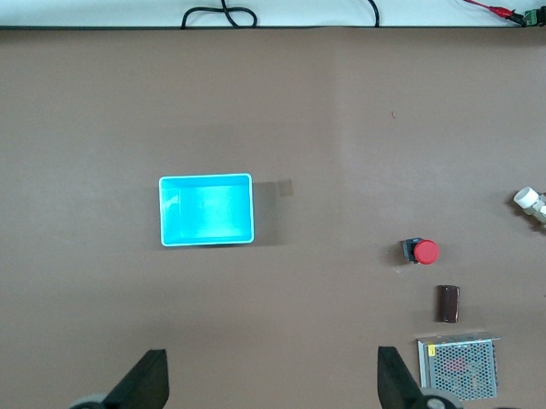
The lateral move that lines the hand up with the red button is 209 millimetres to the right.
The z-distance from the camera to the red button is 550 millimetres.
